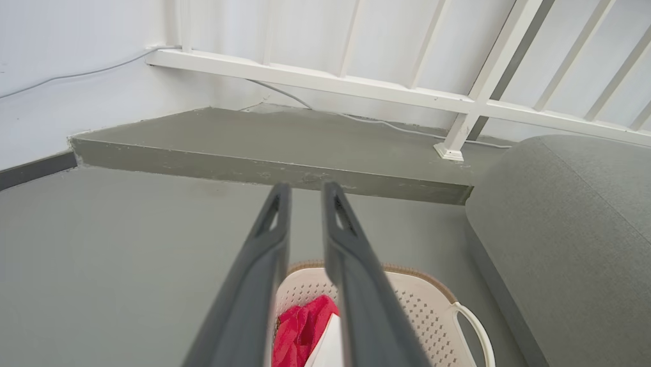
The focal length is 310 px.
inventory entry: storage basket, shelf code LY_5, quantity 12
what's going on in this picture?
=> a gripper's two dark fingers point out over a grey floor toward a light-coloured basket holding something red and something white, with a grey padded piece of furniture on the right and a white railing behind.
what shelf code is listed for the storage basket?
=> the shelf code is LY_5.
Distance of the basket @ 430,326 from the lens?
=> The camera sees the basket @ 430,326 at a depth of 50.4 centimetres.
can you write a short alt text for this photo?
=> a gripper reaching over a laundry-style basket on a grey floor near a white railing.
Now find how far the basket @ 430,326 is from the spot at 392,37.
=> The spot at 392,37 and the basket @ 430,326 are 81.3 centimetres apart.
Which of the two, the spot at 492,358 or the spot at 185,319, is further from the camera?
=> Of the two, the spot at 492,358 and the spot at 185,319, the farther is the spot at 185,319.
